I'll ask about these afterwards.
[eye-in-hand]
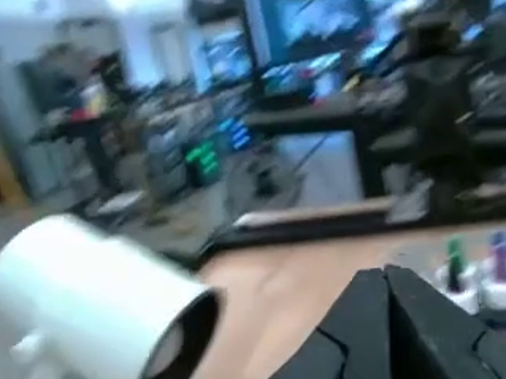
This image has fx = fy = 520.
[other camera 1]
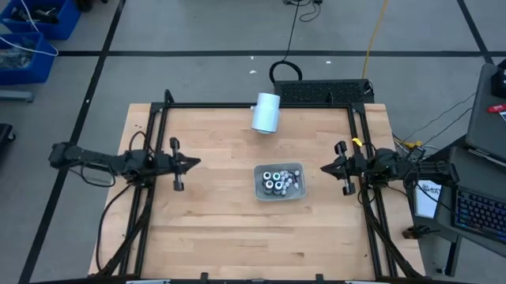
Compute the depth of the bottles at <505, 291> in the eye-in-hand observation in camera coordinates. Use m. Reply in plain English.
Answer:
The bottles at <505, 291> in the eye-in-hand observation is at a depth of 0.33 metres.
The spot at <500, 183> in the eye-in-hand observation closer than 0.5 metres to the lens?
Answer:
Nope.
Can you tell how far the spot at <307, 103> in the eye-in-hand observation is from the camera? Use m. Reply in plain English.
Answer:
The spot at <307, 103> in the eye-in-hand observation is at a depth of 1.35 metres.
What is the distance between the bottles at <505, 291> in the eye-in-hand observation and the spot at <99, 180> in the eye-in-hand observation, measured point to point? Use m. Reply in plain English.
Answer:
distance from the bottles at <505, 291> in the eye-in-hand observation to the spot at <99, 180> in the eye-in-hand observation is roughly 4.66 metres
